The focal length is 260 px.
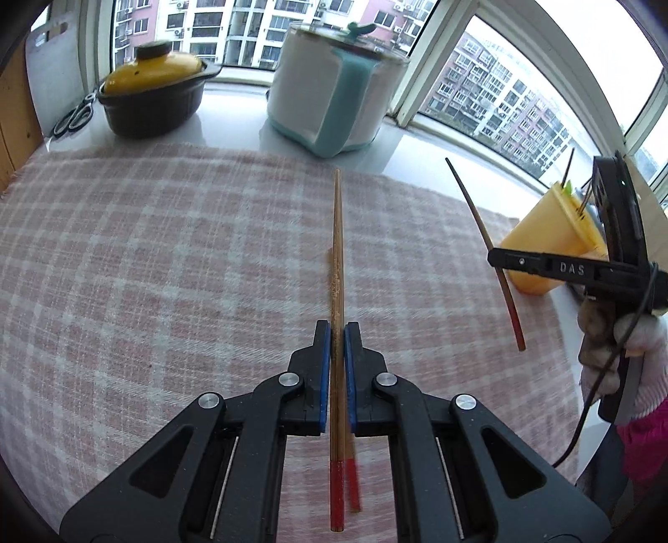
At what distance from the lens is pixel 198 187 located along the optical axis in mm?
224

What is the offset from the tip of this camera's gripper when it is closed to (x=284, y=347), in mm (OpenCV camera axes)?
(-36, 26, 46)

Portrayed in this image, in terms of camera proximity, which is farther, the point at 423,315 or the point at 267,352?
the point at 423,315

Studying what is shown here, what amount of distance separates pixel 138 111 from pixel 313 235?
26.5 cm

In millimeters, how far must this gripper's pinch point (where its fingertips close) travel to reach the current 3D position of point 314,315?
69

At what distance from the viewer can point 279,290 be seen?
0.199 meters

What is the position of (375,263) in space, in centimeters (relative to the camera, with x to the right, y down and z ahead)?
(3.8, 0.0, 24.3)

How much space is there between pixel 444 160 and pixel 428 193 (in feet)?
0.517

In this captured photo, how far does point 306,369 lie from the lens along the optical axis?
8.5cm

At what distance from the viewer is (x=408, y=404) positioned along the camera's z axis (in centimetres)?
6.6

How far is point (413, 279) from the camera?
0.249 metres

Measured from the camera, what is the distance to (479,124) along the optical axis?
19.78 inches

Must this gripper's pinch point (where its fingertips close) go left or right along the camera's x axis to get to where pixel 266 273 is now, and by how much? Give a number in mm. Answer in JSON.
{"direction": "left", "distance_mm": 54}

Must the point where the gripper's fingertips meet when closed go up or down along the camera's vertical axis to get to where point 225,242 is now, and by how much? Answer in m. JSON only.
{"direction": "up", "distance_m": 0.053}

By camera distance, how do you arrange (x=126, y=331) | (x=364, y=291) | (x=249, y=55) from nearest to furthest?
(x=126, y=331), (x=364, y=291), (x=249, y=55)

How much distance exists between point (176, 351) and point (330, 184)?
22.9 centimetres

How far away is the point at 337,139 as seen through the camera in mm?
254

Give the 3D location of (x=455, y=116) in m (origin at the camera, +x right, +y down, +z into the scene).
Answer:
(0.287, -0.350, 0.490)

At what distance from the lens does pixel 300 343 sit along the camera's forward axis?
18.2cm

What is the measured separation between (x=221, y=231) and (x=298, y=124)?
169 millimetres

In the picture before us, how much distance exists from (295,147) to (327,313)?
21.9 cm

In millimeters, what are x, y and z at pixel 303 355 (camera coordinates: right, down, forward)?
(-12, 35, 93)

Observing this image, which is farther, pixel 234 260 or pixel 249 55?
pixel 249 55

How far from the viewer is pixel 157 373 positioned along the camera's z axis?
0.441 feet

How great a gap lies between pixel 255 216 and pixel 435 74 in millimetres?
442

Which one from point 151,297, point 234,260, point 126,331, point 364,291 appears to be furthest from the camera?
point 364,291

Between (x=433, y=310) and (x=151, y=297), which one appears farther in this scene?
(x=433, y=310)
